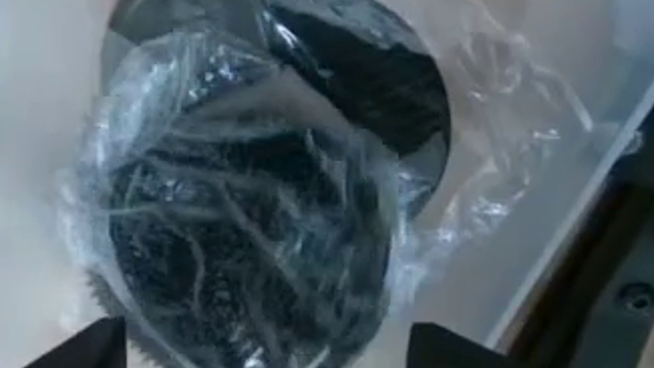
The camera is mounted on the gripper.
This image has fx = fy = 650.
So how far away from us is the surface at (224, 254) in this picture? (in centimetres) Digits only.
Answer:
15.2
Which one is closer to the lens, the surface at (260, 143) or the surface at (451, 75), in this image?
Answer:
surface at (260, 143)
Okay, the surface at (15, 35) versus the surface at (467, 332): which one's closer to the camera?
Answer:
surface at (15, 35)
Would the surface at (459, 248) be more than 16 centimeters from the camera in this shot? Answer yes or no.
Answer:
Yes.
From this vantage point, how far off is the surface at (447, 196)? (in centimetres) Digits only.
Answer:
21.2
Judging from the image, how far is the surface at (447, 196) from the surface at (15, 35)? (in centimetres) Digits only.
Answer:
14.2
